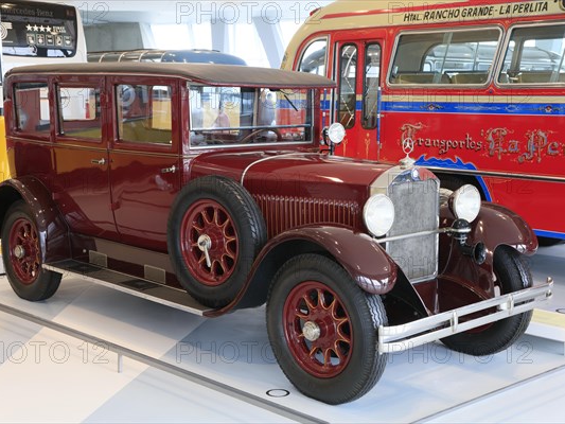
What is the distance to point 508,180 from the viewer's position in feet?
22.3

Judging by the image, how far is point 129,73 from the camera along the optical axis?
5094 millimetres

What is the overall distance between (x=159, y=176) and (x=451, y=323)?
2045 mm

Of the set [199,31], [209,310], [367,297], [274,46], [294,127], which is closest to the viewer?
[367,297]

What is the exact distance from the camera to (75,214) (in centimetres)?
569

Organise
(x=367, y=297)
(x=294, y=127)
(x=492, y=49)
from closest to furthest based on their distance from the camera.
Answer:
(x=367, y=297) < (x=294, y=127) < (x=492, y=49)

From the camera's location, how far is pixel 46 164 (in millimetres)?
5850

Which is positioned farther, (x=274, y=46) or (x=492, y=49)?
(x=274, y=46)

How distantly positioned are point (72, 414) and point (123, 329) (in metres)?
1.30

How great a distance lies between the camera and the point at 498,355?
15.9 feet

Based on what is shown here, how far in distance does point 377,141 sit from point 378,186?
11.8 ft

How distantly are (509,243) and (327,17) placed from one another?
4392mm

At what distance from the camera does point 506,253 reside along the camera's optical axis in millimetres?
4637

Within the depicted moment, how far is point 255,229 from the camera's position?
4.37 metres

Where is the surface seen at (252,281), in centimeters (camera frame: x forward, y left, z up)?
(434, 16, -37)

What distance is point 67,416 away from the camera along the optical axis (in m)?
3.96

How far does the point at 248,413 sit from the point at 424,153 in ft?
13.2

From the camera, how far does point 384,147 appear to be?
7.76m

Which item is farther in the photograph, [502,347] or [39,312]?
[39,312]

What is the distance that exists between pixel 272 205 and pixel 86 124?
1681mm

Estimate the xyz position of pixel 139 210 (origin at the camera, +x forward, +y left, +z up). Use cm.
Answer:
(520, 93, 1)

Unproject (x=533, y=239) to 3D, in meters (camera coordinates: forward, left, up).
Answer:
(4.64, -1.45, -0.16)

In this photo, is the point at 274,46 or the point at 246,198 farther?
the point at 274,46
